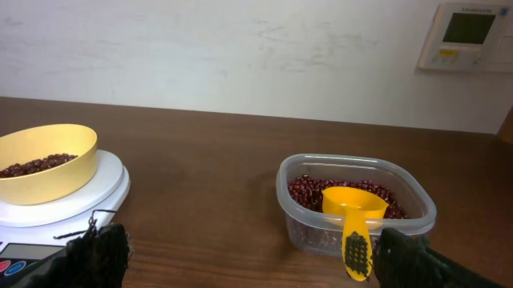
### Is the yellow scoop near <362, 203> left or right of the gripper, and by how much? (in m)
0.122 m to the right.

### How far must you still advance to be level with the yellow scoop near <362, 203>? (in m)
Approximately 0.170 m.

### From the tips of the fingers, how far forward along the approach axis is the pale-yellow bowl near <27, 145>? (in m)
Approximately 0.223 m.

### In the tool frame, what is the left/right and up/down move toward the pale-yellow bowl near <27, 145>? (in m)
0.290 m to the left, 0.067 m down.

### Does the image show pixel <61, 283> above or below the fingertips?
Below.

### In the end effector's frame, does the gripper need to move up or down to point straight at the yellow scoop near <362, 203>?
Down.

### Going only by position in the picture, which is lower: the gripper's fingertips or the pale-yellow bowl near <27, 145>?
The gripper's fingertips.

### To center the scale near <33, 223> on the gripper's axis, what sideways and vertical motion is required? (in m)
0.232 m to the left, 0.117 m down.

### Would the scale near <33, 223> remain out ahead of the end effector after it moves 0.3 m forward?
No.

